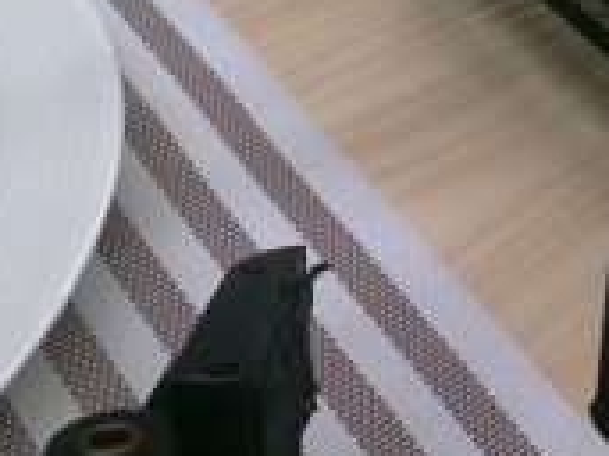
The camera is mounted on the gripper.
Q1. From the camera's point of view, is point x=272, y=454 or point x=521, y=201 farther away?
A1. point x=521, y=201

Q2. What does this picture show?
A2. It shows a close view from a gripper's camera of a striped mat on a light wooden surface, with a round white item partly in view.

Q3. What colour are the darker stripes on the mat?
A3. The darker stripes are a greyish brown.

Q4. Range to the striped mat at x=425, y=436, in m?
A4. 0.174 m

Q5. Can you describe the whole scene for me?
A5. A striped woven mat lies on a pale wooden surface, with part of a round white item resting on it at the left. Black gripper parts reach in from the bottom and right edges. Part of another dark object shows in the top right corner.

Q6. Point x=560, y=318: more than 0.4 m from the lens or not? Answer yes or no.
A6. no

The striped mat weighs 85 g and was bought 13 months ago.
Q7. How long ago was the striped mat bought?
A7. 13 months ago

